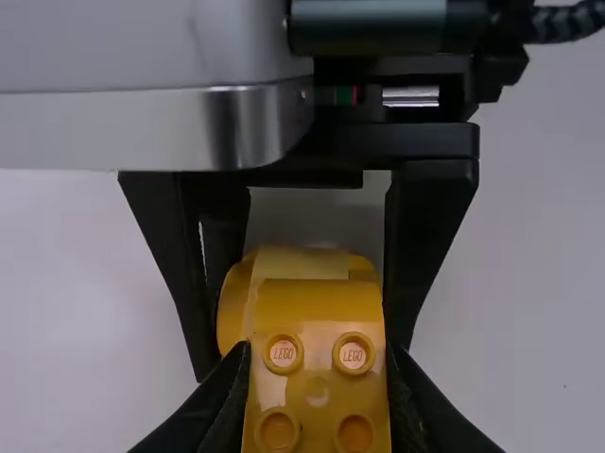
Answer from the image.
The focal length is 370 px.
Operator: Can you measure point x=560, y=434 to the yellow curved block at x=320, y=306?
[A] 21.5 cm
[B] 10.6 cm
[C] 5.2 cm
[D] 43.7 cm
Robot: B
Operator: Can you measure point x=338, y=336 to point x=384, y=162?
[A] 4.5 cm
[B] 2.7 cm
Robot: A
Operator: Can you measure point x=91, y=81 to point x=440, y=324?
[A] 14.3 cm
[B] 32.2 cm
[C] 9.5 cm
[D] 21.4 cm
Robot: A
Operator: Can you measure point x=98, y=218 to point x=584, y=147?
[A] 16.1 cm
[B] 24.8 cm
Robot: B
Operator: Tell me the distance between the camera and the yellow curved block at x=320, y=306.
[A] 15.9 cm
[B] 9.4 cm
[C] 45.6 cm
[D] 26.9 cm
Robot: B
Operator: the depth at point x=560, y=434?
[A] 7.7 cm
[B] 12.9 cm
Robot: B
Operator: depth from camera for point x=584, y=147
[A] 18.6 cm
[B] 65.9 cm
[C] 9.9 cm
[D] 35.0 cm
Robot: A
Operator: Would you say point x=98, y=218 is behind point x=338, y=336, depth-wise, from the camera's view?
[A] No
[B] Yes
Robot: B
